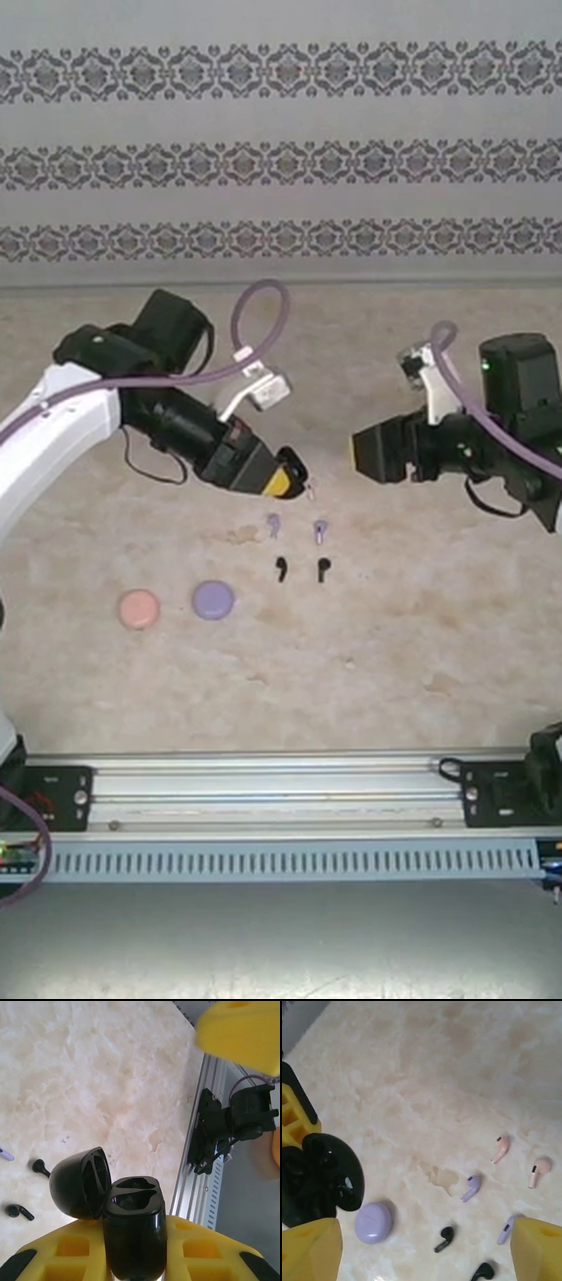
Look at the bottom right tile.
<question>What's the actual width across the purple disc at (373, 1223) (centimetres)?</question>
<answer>The breadth of the purple disc at (373, 1223) is about 4.9cm.</answer>
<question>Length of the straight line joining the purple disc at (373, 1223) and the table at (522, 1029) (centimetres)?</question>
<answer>Measured point to point, the purple disc at (373, 1223) and the table at (522, 1029) are 31.7cm apart.</answer>
